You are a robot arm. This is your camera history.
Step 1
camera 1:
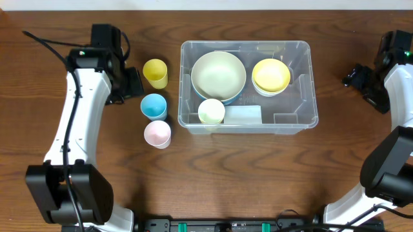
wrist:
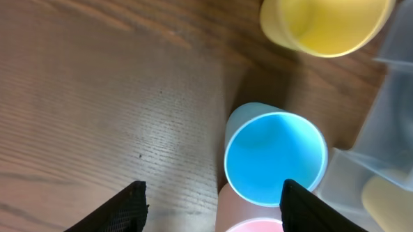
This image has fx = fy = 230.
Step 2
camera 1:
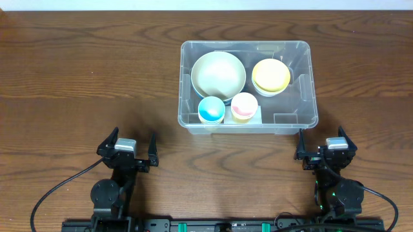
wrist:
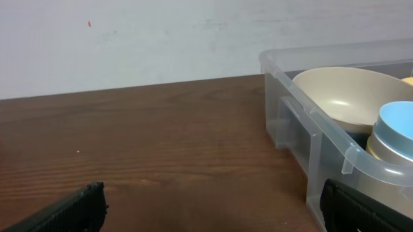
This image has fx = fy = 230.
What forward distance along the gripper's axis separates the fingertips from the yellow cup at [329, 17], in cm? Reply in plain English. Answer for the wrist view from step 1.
14.2 cm in the pointing direction.
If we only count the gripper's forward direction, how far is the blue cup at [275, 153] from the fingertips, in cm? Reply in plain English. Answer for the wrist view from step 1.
11.6 cm more.
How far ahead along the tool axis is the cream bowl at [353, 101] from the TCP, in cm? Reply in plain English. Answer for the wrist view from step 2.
Roughly 27.3 cm.
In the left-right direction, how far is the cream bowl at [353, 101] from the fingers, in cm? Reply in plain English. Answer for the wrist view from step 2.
Roughly 24.1 cm to the right for the cream bowl at [353, 101].
